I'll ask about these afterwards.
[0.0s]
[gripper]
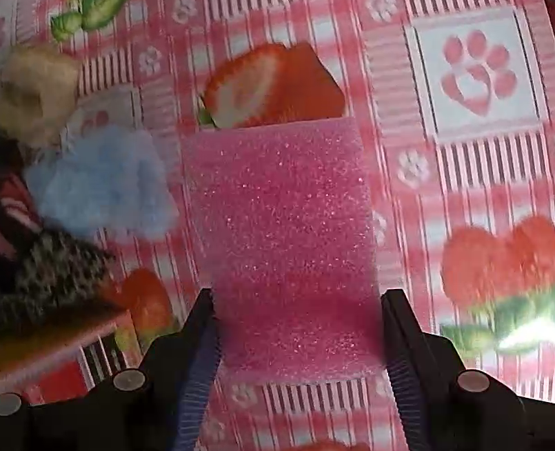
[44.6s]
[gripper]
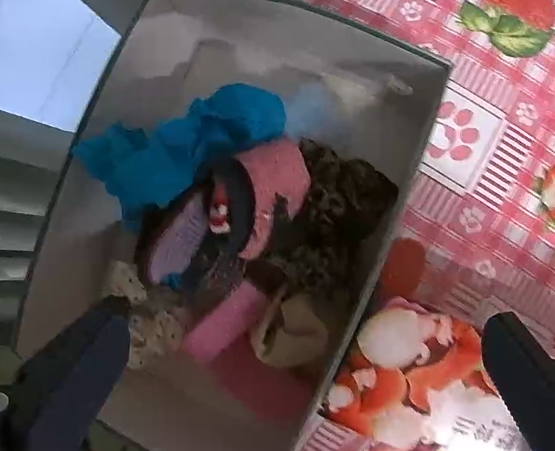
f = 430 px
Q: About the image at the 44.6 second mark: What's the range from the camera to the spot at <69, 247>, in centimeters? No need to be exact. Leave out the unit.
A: 26
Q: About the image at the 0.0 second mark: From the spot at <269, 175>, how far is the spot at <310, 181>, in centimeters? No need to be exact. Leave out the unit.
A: 1
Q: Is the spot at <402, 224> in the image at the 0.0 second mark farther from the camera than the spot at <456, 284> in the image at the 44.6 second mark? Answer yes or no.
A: no
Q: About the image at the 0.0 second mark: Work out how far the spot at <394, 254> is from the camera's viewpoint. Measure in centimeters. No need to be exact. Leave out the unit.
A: 23
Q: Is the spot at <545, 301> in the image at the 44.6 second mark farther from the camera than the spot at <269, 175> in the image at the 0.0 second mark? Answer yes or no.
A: yes
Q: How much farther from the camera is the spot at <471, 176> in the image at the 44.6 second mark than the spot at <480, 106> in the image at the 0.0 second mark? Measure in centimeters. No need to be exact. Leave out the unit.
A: 8
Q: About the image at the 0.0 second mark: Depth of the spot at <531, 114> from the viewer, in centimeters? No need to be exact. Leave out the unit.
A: 20
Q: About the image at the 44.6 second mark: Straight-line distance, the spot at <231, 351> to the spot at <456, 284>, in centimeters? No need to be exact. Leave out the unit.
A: 17
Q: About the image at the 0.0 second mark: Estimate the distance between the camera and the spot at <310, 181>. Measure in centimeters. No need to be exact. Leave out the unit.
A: 11
